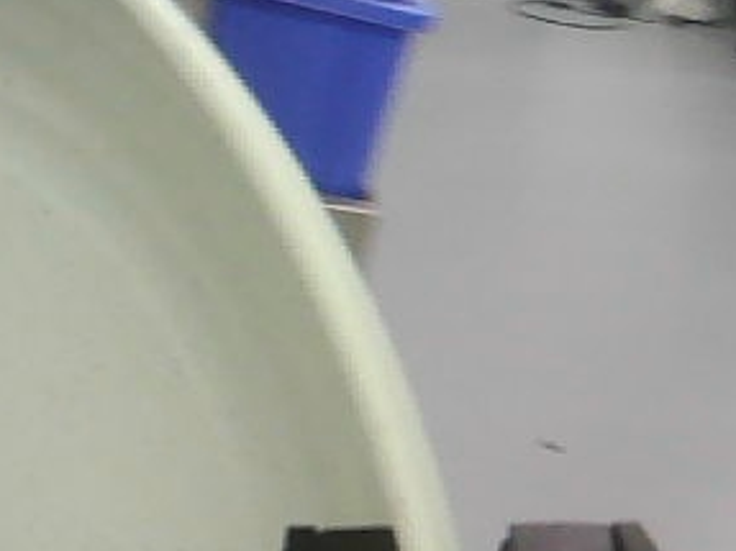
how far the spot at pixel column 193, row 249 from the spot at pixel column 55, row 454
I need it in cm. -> Roughly 3.4 centimetres
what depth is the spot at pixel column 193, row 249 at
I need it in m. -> Roughly 0.135 metres
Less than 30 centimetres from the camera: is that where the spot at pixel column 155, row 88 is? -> Yes
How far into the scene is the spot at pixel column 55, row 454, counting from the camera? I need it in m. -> Roughly 0.152 metres
